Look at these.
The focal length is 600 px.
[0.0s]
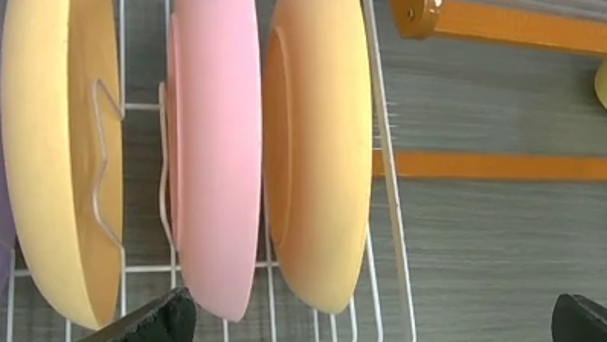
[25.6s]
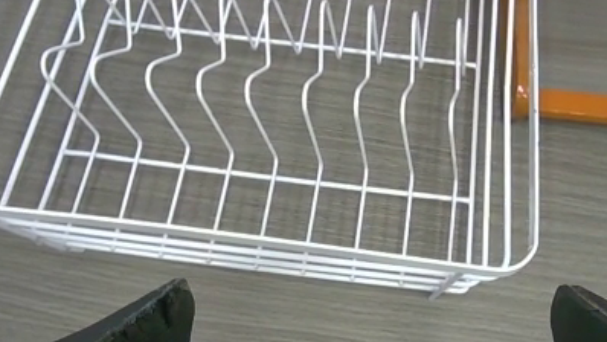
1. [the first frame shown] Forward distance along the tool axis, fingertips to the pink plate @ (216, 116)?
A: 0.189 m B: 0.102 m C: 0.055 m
B
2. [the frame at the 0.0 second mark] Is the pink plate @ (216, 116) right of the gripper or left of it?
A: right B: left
B
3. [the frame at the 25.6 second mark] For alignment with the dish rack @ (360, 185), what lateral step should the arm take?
Left by 0.017 m
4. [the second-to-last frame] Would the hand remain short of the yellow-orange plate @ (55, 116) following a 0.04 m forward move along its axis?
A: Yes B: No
A
